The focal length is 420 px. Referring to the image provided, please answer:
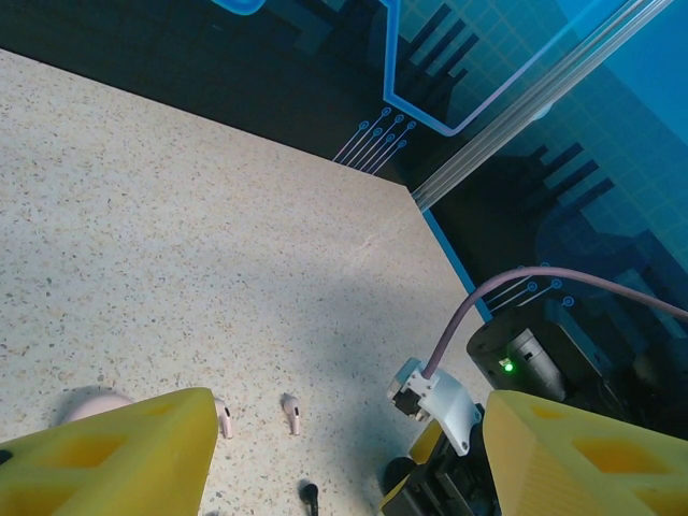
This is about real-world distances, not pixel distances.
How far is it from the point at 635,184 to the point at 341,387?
0.60m

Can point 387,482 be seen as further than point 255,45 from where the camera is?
No

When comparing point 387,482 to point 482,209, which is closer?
point 387,482

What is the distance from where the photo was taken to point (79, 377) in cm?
28.4

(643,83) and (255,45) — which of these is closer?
(255,45)

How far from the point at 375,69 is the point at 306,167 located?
179 mm

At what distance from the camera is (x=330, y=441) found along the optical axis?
0.39 metres

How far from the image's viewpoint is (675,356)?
26.6 centimetres

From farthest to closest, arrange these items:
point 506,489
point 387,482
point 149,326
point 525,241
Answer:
point 525,241
point 387,482
point 149,326
point 506,489

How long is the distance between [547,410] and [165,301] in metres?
0.34

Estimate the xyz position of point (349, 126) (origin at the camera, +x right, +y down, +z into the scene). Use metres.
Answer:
(0.010, -0.216, 0.691)

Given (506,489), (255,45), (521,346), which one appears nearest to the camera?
(506,489)

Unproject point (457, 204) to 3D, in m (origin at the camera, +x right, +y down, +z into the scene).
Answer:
(0.244, -0.113, 0.901)

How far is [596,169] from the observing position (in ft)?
2.37

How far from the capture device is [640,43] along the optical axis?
689 mm

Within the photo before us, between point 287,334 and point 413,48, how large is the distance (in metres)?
0.45

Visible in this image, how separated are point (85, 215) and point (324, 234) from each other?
302 millimetres

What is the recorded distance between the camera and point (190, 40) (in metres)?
0.47

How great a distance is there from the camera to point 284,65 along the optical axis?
0.55 meters

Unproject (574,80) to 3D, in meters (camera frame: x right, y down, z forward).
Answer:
(0.416, -0.320, 0.747)

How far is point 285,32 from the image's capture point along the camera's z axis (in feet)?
1.68

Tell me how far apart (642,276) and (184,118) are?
726 millimetres

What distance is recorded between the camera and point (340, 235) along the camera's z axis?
0.62 meters
